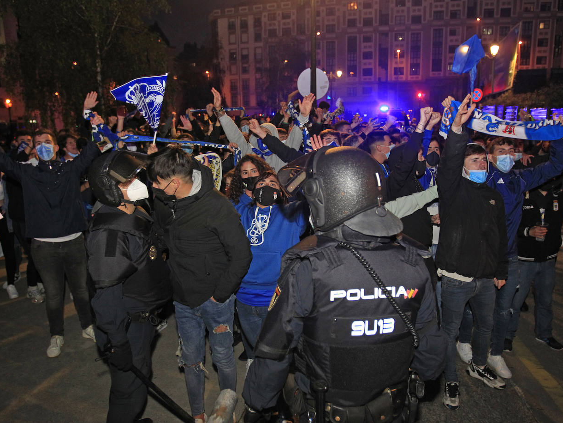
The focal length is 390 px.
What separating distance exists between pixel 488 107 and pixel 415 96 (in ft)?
173

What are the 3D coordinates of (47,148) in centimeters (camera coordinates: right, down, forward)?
(-281, -75, 475)

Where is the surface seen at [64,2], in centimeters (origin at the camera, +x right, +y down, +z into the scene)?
(-985, -949, 1796)

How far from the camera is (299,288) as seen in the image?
6.15 ft

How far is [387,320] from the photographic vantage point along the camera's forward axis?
1904mm

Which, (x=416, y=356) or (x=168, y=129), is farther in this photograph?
(x=168, y=129)

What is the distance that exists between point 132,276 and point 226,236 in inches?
29.5

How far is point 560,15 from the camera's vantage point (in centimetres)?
6703

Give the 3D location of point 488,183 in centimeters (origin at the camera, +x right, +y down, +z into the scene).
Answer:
(222, -30, 419)

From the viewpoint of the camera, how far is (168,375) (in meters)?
4.35

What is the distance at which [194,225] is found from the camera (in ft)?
10.3

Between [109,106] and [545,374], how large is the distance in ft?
67.3

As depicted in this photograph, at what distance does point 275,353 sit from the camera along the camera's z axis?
1876 millimetres

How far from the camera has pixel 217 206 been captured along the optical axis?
319 centimetres

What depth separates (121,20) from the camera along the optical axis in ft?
65.2

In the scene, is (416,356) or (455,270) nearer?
(416,356)

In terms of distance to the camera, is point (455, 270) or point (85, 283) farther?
point (85, 283)

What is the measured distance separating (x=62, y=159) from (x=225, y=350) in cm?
597

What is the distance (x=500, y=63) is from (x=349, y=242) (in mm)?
29763

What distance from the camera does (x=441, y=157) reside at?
3.36 metres

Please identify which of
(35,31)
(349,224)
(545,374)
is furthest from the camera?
(35,31)

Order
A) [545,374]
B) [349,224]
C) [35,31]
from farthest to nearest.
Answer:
1. [35,31]
2. [545,374]
3. [349,224]

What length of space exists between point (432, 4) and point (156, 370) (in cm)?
8203
